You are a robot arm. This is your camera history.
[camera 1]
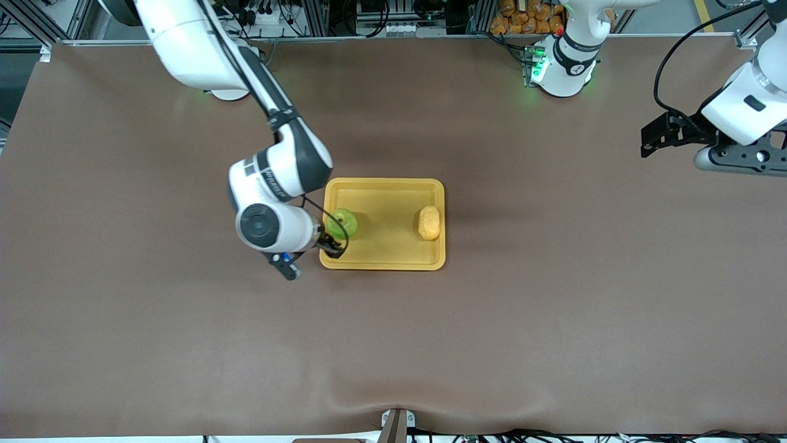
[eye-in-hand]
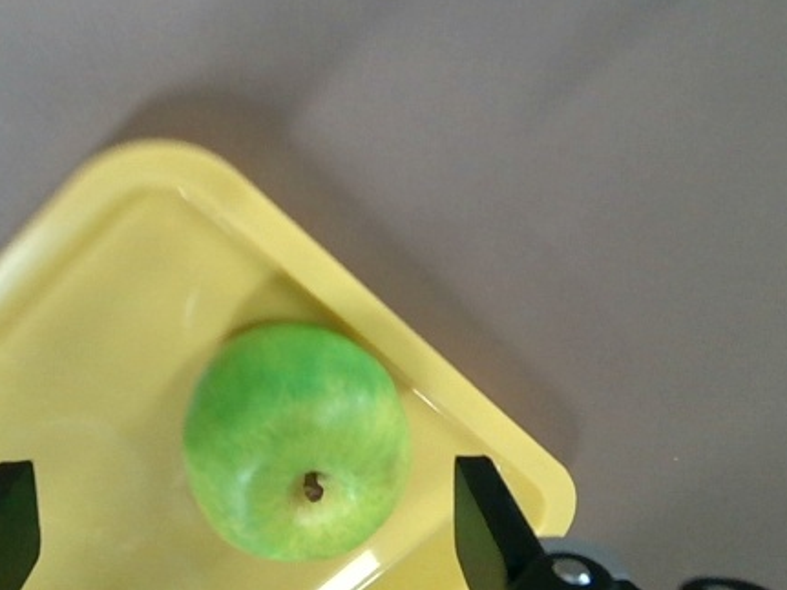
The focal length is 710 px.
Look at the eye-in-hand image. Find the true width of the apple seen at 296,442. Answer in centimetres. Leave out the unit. 8
